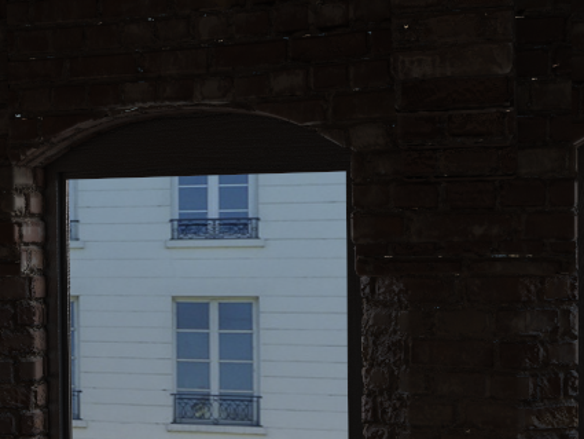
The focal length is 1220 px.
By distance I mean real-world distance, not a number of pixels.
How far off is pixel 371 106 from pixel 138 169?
2.48 ft

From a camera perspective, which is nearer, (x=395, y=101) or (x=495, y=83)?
(x=495, y=83)

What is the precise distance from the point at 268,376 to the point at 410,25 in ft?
3.47

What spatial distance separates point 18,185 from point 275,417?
37.6 inches

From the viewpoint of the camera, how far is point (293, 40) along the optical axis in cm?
310

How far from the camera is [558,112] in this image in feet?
9.66

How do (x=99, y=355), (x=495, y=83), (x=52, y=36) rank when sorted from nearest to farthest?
(x=495, y=83)
(x=52, y=36)
(x=99, y=355)

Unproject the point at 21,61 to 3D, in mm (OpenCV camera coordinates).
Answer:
(-736, -431, 3286)

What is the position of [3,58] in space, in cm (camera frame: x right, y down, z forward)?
(-79, -44, 329)

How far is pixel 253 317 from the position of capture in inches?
132

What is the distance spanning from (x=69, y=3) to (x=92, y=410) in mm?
1153

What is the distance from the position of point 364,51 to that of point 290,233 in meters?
0.56

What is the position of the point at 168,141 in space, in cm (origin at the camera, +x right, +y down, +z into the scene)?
(-35, -22, 339)

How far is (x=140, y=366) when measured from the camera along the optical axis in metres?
3.44

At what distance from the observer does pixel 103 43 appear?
127 inches

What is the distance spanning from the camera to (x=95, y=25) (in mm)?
3232

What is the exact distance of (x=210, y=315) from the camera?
339 centimetres

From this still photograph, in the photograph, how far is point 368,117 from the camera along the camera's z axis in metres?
3.05

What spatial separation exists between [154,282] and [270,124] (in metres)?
0.56

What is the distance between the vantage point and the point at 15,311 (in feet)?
11.1

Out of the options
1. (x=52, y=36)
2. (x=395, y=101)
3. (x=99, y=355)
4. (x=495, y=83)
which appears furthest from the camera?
(x=99, y=355)

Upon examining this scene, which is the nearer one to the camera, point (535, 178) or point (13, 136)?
point (535, 178)

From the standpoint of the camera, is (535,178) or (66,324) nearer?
(535,178)
